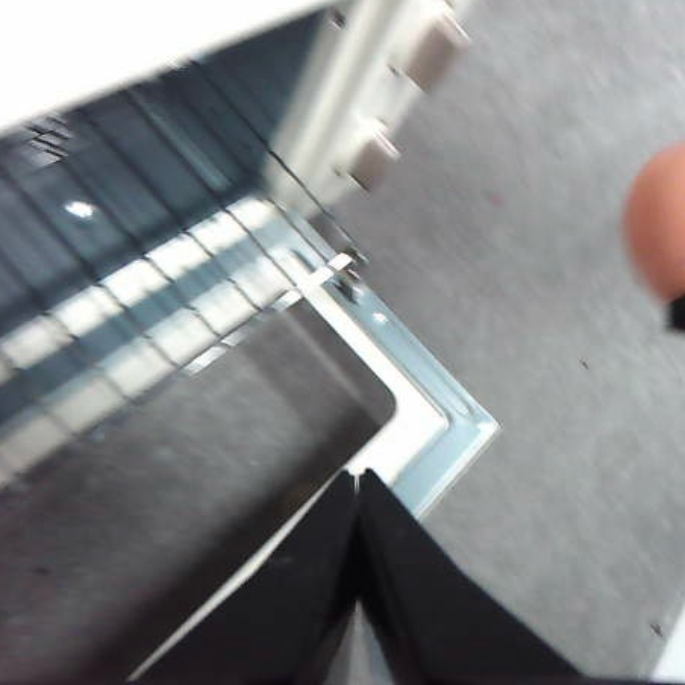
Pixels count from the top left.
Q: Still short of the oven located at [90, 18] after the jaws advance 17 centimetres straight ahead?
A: no
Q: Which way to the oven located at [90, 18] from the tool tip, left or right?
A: left
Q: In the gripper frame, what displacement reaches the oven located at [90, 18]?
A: left by 6.8 centimetres, up by 8.2 centimetres, forward by 8.5 centimetres
